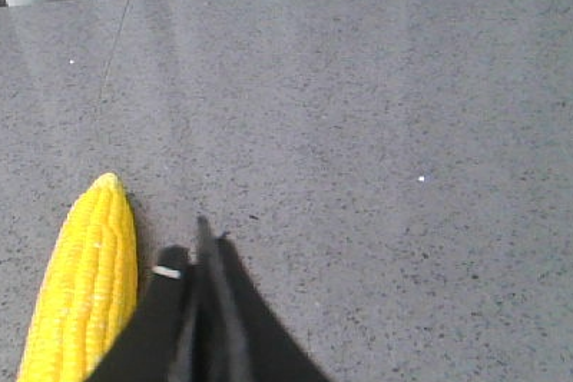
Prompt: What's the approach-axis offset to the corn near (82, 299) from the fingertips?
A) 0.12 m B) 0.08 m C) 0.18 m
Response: C

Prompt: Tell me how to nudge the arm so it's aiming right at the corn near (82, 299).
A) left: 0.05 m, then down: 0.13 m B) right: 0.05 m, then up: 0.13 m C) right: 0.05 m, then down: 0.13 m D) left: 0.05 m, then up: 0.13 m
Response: A

